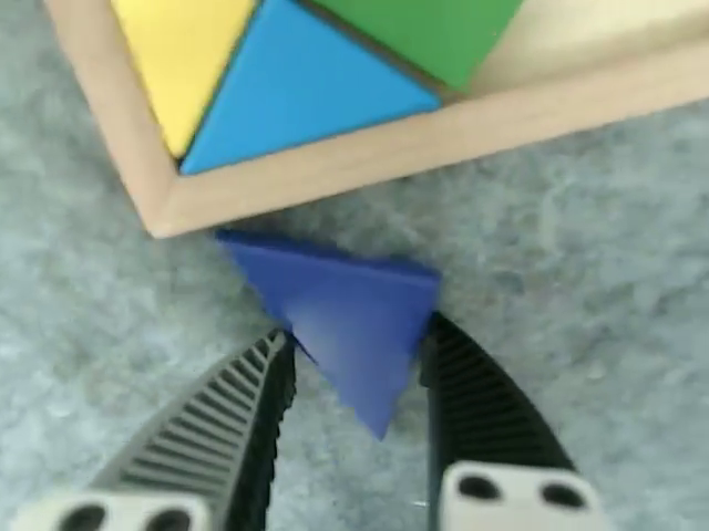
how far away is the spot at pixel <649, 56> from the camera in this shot 3.5 in
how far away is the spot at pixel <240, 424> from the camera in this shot 3.5 in
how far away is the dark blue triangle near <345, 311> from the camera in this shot 4.3 in
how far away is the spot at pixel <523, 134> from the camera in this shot 3.6 in
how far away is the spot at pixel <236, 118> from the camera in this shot 3.4 in
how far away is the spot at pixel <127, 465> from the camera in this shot 3.2 in
